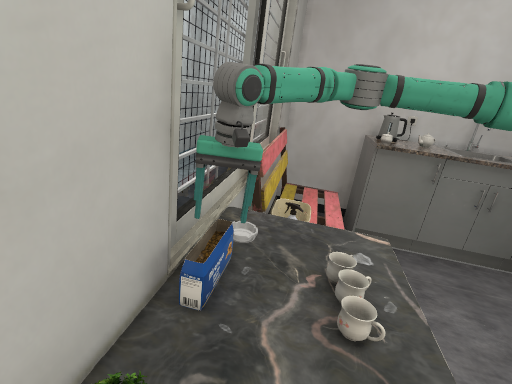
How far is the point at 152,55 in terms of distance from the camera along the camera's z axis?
0.447 m

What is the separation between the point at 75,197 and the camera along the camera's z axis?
349 millimetres

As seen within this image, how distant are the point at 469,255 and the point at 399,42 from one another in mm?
1963

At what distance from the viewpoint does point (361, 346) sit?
553 millimetres

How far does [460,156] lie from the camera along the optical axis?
2.181m

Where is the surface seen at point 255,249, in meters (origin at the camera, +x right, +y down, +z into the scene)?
(-0.001, 0.170, 0.834)

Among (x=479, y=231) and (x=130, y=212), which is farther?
(x=479, y=231)

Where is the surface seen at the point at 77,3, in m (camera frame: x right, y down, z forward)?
(-0.190, -0.201, 0.301)

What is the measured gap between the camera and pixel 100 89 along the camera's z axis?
1.165 feet

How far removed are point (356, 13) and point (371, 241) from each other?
7.778 ft

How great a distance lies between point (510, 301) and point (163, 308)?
256.1 cm

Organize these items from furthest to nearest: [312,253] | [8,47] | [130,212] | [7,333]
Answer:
[312,253]
[130,212]
[7,333]
[8,47]

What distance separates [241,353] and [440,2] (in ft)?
10.032

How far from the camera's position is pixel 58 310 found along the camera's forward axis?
0.357 metres

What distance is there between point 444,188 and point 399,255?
66.9 cm

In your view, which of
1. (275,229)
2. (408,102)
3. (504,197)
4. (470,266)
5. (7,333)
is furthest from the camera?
(470,266)

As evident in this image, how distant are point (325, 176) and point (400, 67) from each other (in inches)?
47.52

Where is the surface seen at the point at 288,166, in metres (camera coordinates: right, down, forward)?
(0.353, -0.277, 3.063)

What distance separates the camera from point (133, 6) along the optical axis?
384mm

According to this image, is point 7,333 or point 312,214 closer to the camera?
point 7,333

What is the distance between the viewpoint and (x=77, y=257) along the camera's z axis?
14.63 inches

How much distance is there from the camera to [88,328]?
1.383 ft

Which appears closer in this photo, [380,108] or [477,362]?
[477,362]
